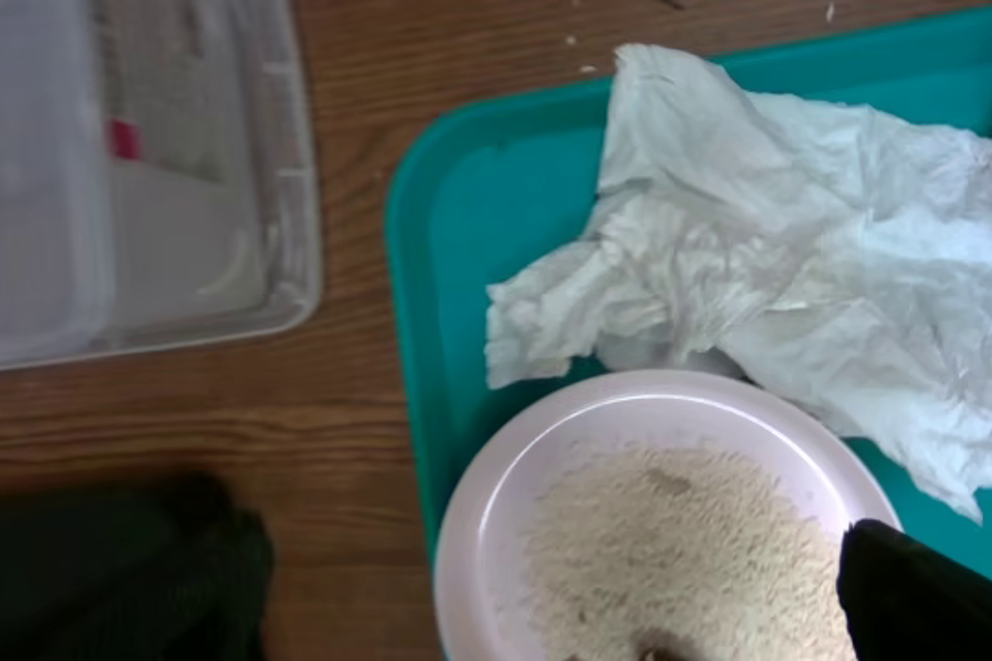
Operator: Side offset from my fingertips to the tray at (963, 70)? A rough figure will do.
Robot: 15 centimetres right, roughly.
Operator: Side offset from my fingertips to the bowl at (656, 406)? A rough figure will do.
Robot: 4 centimetres right, roughly.
Operator: Side offset from my fingertips to the white napkin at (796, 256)? A rough figure will do.
Robot: 8 centimetres right, roughly.
Operator: Along the gripper's axis, how far is the tray ahead of the jaws? A rough figure will do.
Robot: The tray is 17 centimetres ahead.
Operator: How far in the gripper's pointing direction does the white napkin lie beyond the fingertips? A rough figure will do.
Robot: Around 13 centimetres forward.
Operator: If the hand keeps moving straight where it points, how far until the fingertips are level with the bowl at (656, 406)? A rough figure will do.
Robot: It's 13 centimetres.
